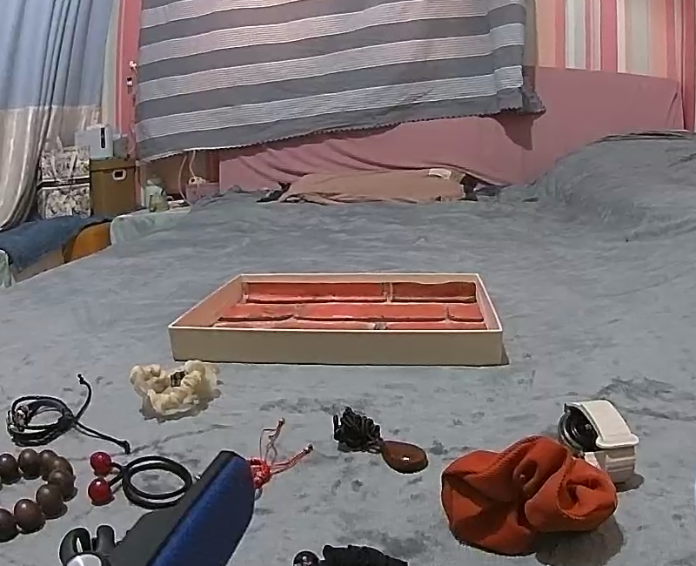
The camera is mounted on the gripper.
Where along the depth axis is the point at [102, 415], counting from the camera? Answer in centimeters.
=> Looks like 42.0cm.
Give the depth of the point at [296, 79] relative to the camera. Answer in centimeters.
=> Depth: 215.5cm.
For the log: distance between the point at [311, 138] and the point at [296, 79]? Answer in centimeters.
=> Straight line: 26.3cm.
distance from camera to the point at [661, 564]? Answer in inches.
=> Close to 8.4in.
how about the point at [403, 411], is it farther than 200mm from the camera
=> yep
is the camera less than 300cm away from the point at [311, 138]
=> yep
